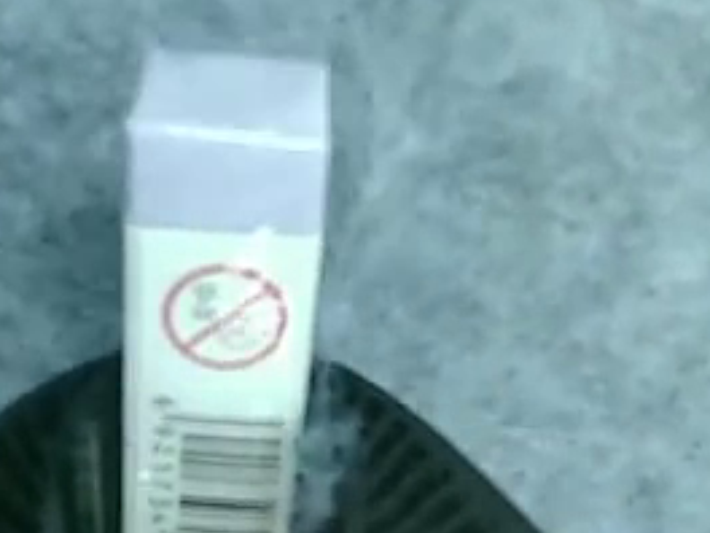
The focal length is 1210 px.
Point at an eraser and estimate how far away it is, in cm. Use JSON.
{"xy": [227, 235], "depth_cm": 9.8}
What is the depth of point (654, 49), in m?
0.112
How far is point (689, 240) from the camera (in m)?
0.121
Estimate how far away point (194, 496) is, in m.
0.112
